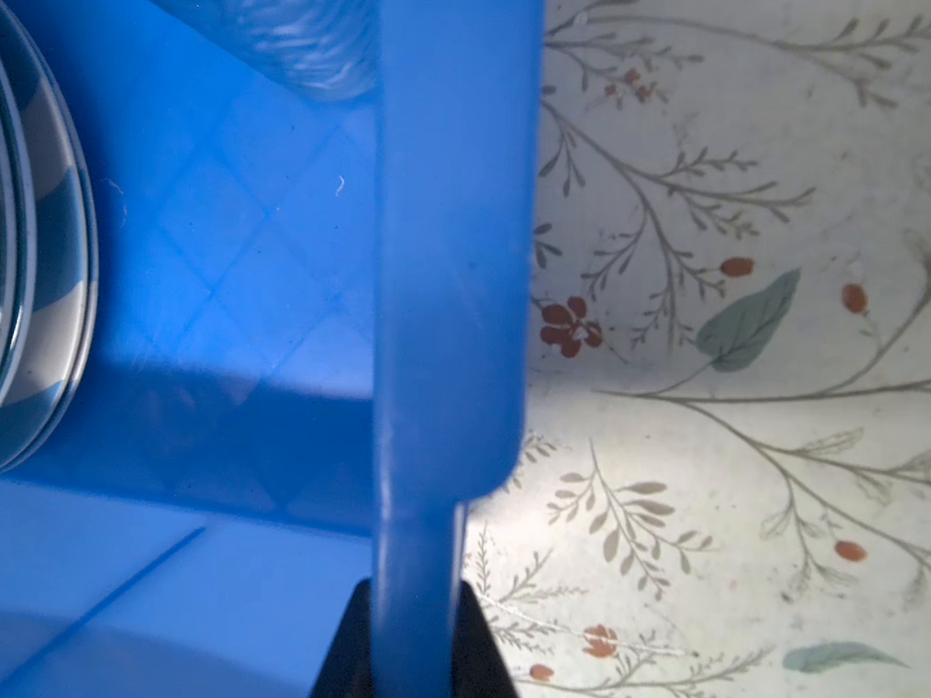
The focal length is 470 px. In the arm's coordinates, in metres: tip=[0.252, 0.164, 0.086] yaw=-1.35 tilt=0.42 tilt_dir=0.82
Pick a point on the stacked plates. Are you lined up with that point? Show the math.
Stacked plates: at (9, 257)
Going straight down, the gripper lands at: (463, 463)
Error right in the picture ≈ -0.136 m
Error up in the picture ≈ 0.069 m
Picture right, in the arm's axes = (cos(yaw), sin(yaw)) = (cos(-1.35), sin(-1.35)) = (0.219, -0.976)
Picture up, in the arm's axes = (-sin(yaw), cos(yaw)) = (0.976, 0.219)
Move = error right × picture right + error up × picture up = -0.136 × (0.219, -0.976) + 0.069 × (0.976, 0.219) = (0.038, 0.148) m
Target = tip + move = (0.252, 0.164) + (0.038, 0.148) = (0.290, 0.312) m
Distance to move = √(0.038² + 0.148²) = 0.153 m
Lined up (within 0.02 m)? 0.153 ≥ 0.02, so no
